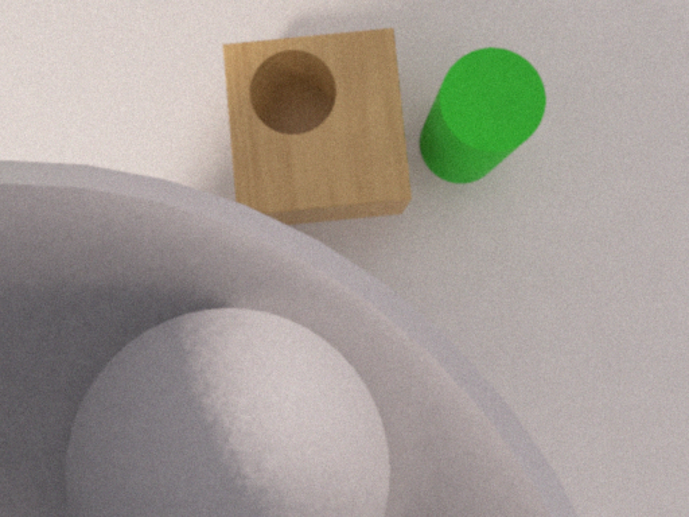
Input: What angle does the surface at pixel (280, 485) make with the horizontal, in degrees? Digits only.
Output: 0
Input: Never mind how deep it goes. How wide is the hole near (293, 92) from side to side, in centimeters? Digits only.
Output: 3.4
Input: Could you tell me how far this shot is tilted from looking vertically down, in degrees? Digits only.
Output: 4
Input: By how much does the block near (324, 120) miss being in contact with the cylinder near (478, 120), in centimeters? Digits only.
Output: 1.1
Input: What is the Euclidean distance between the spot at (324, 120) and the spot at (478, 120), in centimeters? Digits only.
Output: 8.1
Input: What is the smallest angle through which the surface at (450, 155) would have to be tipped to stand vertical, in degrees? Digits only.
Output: 0
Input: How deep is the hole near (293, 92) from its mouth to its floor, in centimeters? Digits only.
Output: 3.7
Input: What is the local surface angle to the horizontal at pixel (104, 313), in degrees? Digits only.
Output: 77
